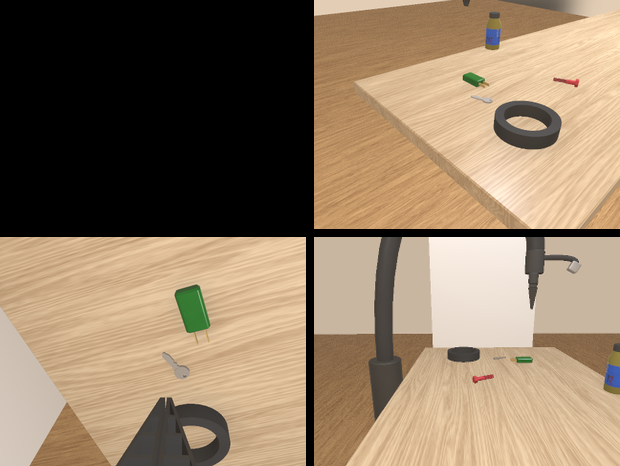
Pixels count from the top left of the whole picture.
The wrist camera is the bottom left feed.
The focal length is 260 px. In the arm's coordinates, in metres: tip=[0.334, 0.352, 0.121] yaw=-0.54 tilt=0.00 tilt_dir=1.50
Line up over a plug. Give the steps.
Plug: pixel (193, 309)
Going straight down, the gripper lands at: (177, 300)
Gap right in the picture: about 0.016 m
Gap up in the picture: about -0.009 m
Picture right, in the arm's axes = (cos(yaw), sin(yaw)) = (cos(-0.54), sin(-0.54)) = (0.858, -0.514)
Picture up, in the arm's axes = (-sin(yaw), cos(yaw)) = (0.514, 0.858)
Move = gap right * picture right + gap up * picture up = 0.016 * (0.858, -0.514) + (-0.009) * (0.514, 0.858) = (0.009, -0.016) m
Target = tip + move = (0.334, 0.352) + (0.009, -0.016) = (0.343, 0.336) m
Distance to move = sqrt(0.009^2 + (-0.016)^2) = 0.018 m
Already lined up (within 0.02 m)? 0.018 < 0.02, so yes
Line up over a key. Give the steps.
Key: pixel (176, 368)
Going straight down, the gripper lands at: (177, 300)
Gap right in the picture: about -0.002 m
Gap up in the picture: about -0.091 m
Picture right, in the arm's axes = (cos(yaw), sin(yaw)) = (cos(-0.54), sin(-0.54)) = (0.858, -0.514)
Picture up, in the arm's axes = (-sin(yaw), cos(yaw)) = (0.514, 0.858)
Move = gap right * picture right + gap up * picture up = -0.002 * (0.858, -0.514) + (-0.091) * (0.514, 0.858) = (-0.048, -0.077) m
Target = tip + move = (0.334, 0.352) + (-0.048, -0.077) = (0.286, 0.275) m
Distance to move = sqrt((-0.048)^2 + (-0.077)^2) = 0.091 m
Already lined up (within 0.02 m)? 0.091 >= 0.02, so no
